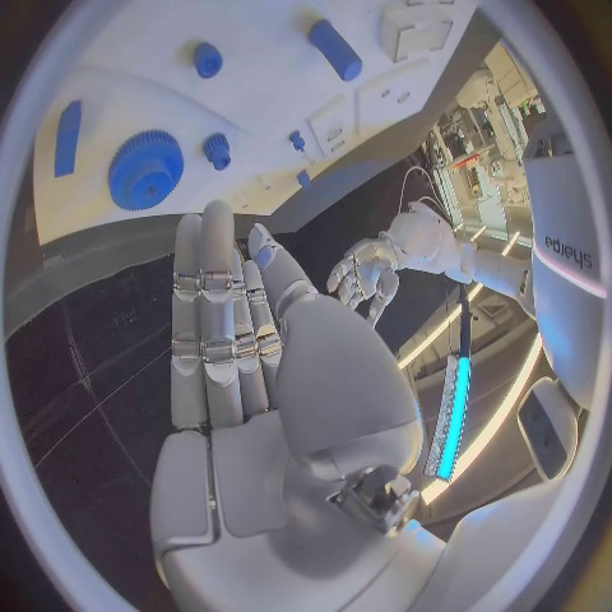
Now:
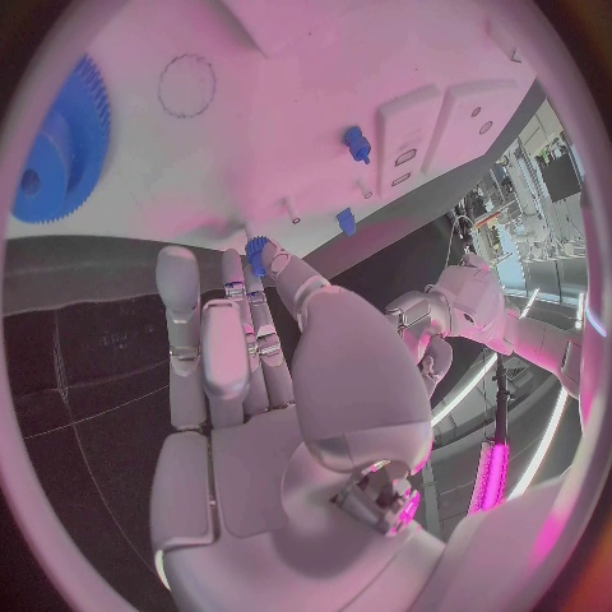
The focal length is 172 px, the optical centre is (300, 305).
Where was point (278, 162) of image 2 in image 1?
[254, 160]
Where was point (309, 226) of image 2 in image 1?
[277, 189]
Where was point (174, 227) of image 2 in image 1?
[198, 203]
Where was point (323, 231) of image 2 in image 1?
[288, 189]
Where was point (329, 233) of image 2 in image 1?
[293, 190]
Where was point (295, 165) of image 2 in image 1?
[263, 158]
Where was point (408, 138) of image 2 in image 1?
[332, 126]
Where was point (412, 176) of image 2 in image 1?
[347, 142]
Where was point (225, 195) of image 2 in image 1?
[226, 182]
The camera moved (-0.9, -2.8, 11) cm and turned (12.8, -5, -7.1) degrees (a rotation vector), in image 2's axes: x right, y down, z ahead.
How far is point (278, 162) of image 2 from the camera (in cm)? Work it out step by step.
In image 1: (254, 160)
Lens distortion: too large to triangulate
Depth by eye: about 9.8 cm
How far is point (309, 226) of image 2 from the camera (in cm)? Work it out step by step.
In image 1: (277, 189)
Lens distortion: too large to triangulate
Depth by eye: about 20.1 cm
